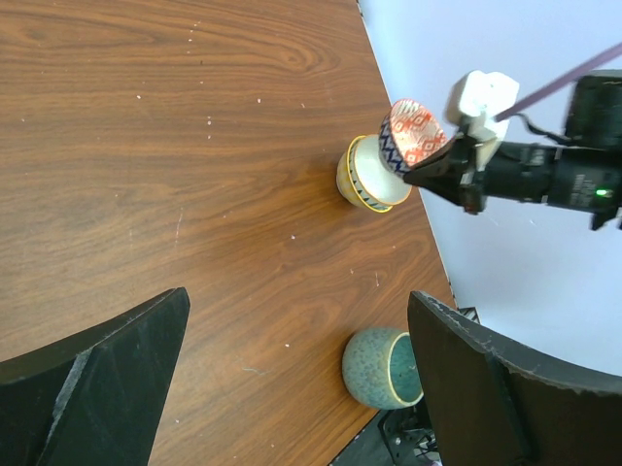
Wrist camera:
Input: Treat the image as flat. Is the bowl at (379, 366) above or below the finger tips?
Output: The bowl at (379, 366) appears below the finger tips in the image.
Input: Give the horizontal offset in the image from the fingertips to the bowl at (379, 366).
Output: Should be 3.4 in to the right.
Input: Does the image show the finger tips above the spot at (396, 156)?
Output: No.
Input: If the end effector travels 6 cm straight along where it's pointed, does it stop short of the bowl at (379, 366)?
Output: Yes
